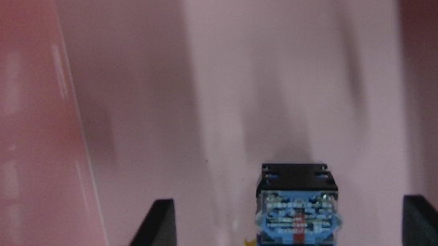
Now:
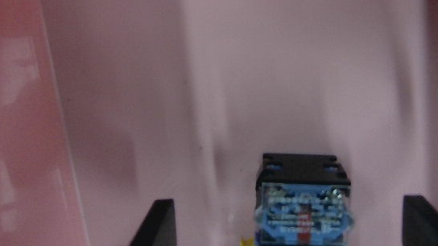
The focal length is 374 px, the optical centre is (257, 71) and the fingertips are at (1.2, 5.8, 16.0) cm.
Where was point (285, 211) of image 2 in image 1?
[281, 214]
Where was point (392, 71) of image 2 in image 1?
[372, 86]
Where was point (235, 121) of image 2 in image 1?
[236, 137]
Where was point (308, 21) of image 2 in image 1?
[298, 45]
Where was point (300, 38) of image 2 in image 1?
[291, 61]
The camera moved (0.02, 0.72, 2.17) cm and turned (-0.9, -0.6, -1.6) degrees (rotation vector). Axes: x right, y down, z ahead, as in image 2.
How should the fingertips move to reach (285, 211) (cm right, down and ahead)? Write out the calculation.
In image 1: (281, 214)
Lens distortion: small
With the camera's turn undone = (281, 214) rotated by (0.9, 0.6, 1.6) degrees = (281, 208)
Parallax in x = 281 - 285 = -4 px, too small to triangulate
Depth ≈ 13.7 cm
Right of the camera = (x - centre x) * depth / focal length = (285 - 257) * 13.7 / 374 = 1.0 cm
Down from the camera = (y - centre y) * depth / focal length = (211 - 71) * 13.7 / 374 = 5.1 cm
From the fingertips = (right, down, depth) - fingertips = (1.0, 5.1, 13.7) - (1.2, 5.8, 16.0) = (-0.2, -0.7, -2.3) cm
Would the fingertips close on that exact spot? yes
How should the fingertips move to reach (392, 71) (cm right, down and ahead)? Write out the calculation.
In image 1: (372, 86)
Lens distortion: small
With the camera's turn undone = (372, 86) rotated by (0.9, 0.6, 1.6) degrees = (376, 83)
Parallax in x = 376 - 392 = -16 px
Pixels from centre = 376 - 257 = 119 px
Depth = (focal length * move right - pixels from centre * move ahead) / parallax = (374 * 0.02 - 119 * 2.17) / (-16) = (7.48 - 258.23) / (-16) = -250.75 / (-16) = 15.7 cm
Right of the camera = (x - centre x) * depth / focal length = (392 - 257) * 15.7 / 374 = 5.7 cm
Down from the camera = (y - centre y) * depth / focal length = (71 - 71) * 15.7 / 374 = 0.0 cm
From the fingertips = (right, down, depth) - fingertips = (5.7, 0.0, 15.7) - (1.2, 5.8, 16.0) = (4.5, -5.8, -0.3) cm
Would the fingertips close on that exact spot? no
